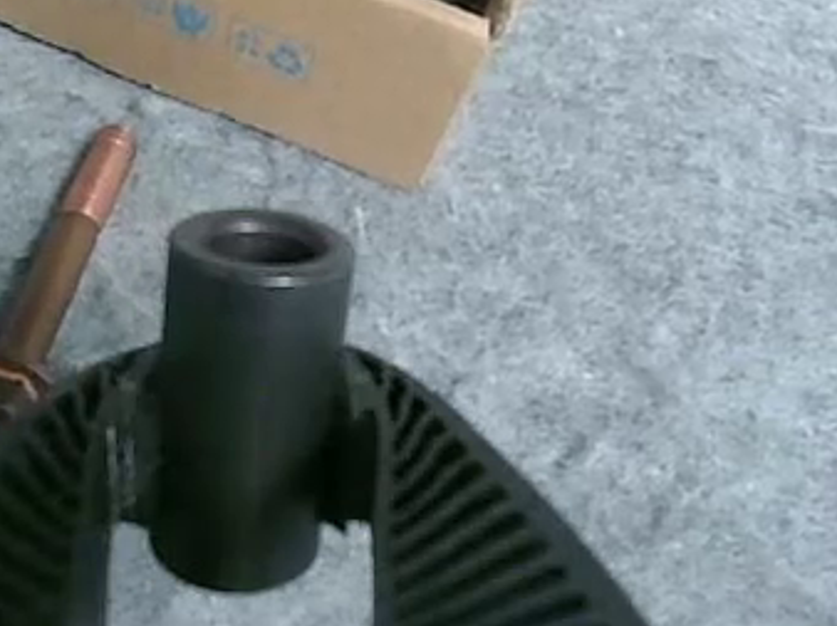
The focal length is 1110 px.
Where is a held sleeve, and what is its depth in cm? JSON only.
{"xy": [253, 362], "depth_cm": 11.4}
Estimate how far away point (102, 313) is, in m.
0.219
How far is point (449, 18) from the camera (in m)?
0.218
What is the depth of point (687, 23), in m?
0.317
